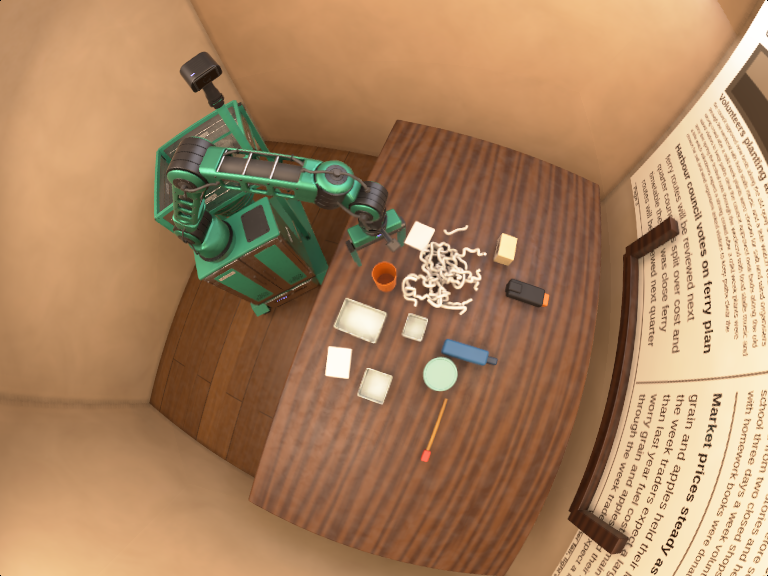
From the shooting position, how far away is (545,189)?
41.72 inches

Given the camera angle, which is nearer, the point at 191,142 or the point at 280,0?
the point at 191,142

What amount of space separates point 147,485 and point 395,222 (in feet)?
5.335

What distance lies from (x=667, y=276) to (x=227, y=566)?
2.010 metres

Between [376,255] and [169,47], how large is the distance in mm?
1771

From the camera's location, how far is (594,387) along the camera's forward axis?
114.2 cm

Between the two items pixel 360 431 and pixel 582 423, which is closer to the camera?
pixel 360 431

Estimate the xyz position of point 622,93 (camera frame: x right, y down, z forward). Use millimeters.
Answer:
(1116, -910, 798)

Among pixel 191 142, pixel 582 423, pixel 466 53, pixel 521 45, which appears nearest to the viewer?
pixel 191 142

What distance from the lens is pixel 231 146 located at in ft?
3.665

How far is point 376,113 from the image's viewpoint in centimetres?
161.3

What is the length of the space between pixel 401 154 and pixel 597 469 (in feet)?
4.881

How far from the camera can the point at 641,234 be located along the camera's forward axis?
0.900 metres

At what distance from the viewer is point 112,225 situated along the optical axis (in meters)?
1.100

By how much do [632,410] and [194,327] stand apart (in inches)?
98.81

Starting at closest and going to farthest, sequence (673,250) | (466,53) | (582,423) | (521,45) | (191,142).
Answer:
(191,142) < (673,250) < (521,45) < (466,53) < (582,423)

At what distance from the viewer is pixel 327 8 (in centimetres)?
92.7

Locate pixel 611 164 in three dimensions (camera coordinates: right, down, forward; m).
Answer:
(1.333, -0.724, 1.215)

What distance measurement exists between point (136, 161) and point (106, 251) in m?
0.545

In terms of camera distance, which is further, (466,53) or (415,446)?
(466,53)

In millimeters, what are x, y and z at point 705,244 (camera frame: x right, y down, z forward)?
(1040, -141, 505)

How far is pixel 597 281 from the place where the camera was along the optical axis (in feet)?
3.068

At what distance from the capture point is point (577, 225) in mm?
1005
